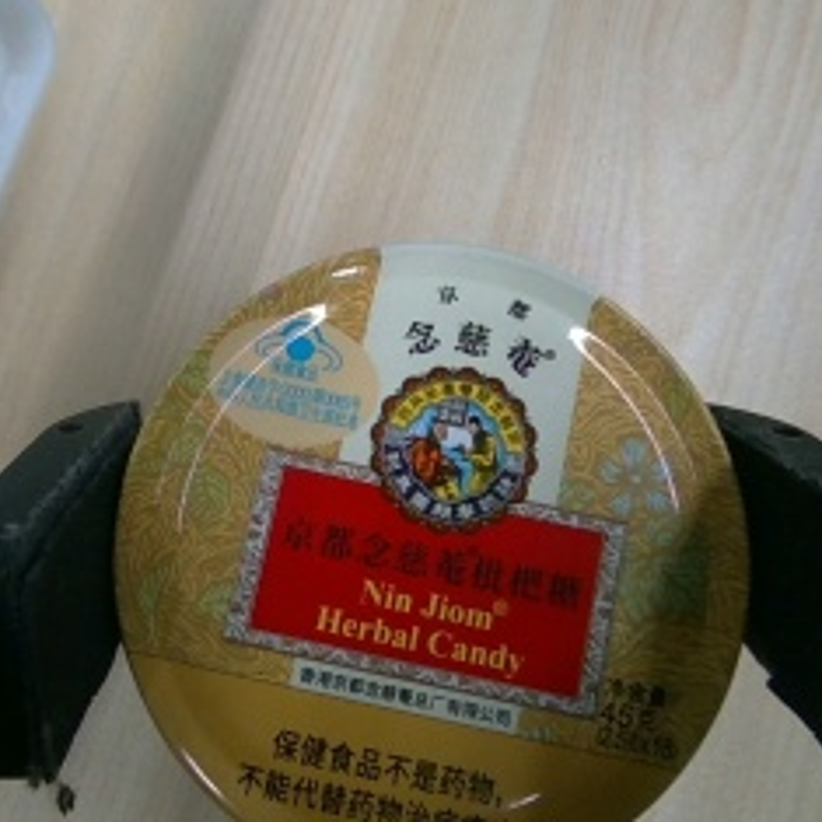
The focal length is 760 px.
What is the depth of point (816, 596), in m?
0.075
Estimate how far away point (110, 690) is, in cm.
12.8
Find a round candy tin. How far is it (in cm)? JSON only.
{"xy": [435, 529], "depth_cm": 7.5}
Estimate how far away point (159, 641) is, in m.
0.075
